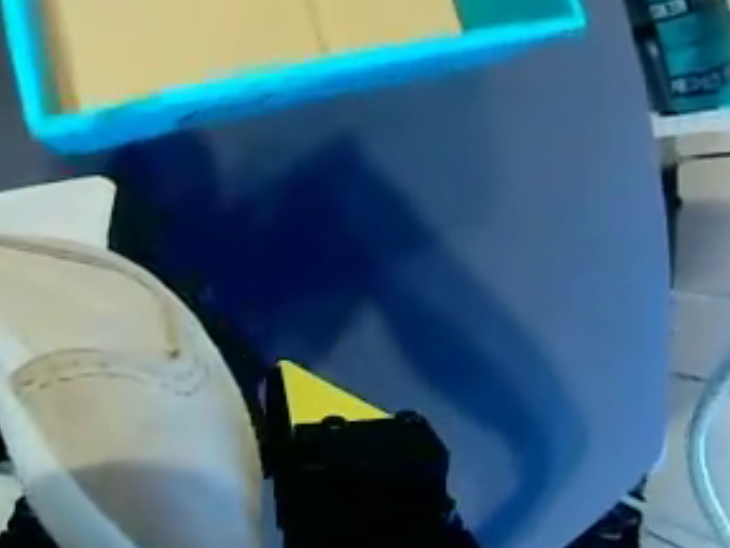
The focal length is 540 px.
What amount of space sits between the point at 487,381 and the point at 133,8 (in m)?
0.461

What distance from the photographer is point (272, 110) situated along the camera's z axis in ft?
1.249

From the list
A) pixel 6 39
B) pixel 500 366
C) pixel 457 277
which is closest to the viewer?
pixel 6 39

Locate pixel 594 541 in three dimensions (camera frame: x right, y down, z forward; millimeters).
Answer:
(1026, 1160, 1930)

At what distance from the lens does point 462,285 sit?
0.489 meters

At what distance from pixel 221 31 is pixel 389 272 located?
0.235m

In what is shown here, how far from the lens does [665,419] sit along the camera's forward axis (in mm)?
741

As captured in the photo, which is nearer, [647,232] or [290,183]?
[290,183]

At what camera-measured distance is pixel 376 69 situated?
0.954ft

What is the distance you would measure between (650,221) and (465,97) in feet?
1.161

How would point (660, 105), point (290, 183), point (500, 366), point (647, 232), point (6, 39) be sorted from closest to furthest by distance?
point (6, 39), point (290, 183), point (500, 366), point (647, 232), point (660, 105)

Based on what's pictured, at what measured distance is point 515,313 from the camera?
1.733 ft

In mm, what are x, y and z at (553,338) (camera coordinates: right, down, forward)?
(210, 77, 564)

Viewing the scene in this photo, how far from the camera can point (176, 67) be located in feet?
1.111

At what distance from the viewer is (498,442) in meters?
0.548

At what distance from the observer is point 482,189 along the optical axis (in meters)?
0.486

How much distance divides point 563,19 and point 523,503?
52.3cm

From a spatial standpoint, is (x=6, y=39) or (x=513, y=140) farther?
(x=513, y=140)

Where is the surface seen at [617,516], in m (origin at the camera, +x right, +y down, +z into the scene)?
(1.126, 1.067, 1.954)

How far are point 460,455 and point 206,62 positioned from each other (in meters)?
0.436

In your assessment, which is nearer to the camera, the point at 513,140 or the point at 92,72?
the point at 92,72

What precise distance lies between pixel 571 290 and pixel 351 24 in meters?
0.369

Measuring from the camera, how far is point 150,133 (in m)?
0.308
